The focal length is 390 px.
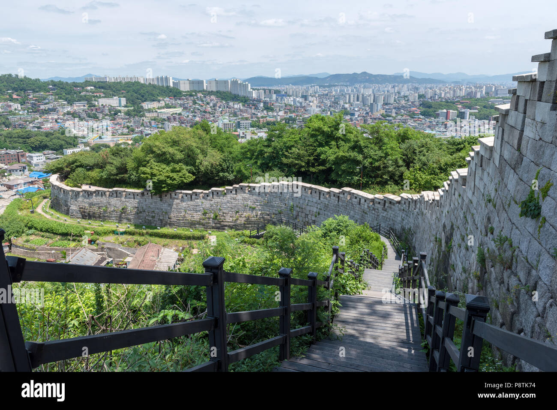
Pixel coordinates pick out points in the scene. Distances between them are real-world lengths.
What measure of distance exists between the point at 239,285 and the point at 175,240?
17.7 metres

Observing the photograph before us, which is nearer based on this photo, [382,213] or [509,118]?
[509,118]

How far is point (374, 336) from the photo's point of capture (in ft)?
17.1

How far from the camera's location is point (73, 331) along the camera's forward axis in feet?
11.6

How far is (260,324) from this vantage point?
13.2 feet

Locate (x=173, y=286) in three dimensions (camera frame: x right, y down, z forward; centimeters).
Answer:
(-112, 87, 411)

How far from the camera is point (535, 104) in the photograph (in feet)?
12.6

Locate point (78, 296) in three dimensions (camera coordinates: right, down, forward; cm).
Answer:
(-170, 78, 327)

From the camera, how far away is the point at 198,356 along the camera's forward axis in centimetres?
300

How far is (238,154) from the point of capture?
23.4m

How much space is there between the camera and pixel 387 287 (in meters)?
8.27

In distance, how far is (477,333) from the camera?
1964mm

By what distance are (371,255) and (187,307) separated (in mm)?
6963

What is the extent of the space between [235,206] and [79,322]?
16.3 metres

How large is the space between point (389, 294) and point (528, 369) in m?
4.20

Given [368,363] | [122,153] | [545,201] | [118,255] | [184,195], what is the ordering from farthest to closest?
[122,153] → [184,195] → [118,255] → [368,363] → [545,201]

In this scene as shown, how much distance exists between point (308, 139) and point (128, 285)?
56.2 ft

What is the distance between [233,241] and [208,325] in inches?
166

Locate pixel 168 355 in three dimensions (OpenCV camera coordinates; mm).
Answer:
(-860, 1176, 3004)

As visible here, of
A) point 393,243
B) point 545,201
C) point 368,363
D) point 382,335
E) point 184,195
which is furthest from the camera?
point 184,195

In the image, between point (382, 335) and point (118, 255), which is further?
point (118, 255)

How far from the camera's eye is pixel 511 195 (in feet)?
14.0
